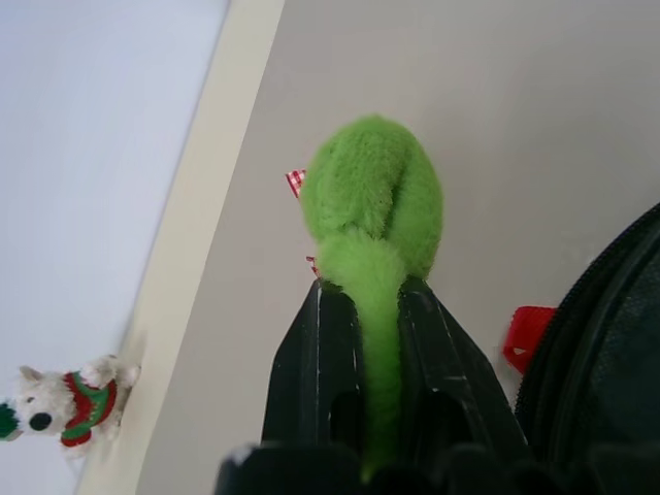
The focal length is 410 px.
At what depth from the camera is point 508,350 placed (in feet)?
0.427

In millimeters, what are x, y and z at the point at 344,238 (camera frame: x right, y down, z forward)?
(3, -2, 88)

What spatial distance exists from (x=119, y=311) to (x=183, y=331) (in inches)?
6.55

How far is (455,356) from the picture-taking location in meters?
0.066

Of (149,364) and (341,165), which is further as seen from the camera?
(149,364)

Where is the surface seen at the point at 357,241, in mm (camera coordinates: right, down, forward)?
(6, -2, 87)

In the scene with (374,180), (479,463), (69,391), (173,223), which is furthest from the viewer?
(173,223)

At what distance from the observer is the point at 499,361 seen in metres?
0.134

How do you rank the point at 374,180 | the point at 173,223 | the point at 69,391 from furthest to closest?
1. the point at 173,223
2. the point at 69,391
3. the point at 374,180

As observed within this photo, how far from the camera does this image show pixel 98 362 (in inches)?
15.01

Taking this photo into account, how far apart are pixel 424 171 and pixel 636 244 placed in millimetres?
59

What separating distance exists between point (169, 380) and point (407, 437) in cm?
34.4

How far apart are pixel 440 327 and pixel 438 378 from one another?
1.1cm

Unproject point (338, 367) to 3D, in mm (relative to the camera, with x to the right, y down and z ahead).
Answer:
(1, 18, 62)

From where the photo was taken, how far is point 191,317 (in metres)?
0.357

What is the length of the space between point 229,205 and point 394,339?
30.2 centimetres

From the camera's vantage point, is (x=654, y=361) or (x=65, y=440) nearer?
(x=654, y=361)

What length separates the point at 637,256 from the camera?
10.2 cm

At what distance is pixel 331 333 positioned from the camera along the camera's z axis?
6.8 cm

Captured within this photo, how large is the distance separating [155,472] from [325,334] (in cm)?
34.6

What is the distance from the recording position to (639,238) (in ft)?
0.343

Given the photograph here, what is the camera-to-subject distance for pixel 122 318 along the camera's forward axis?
19.01 inches
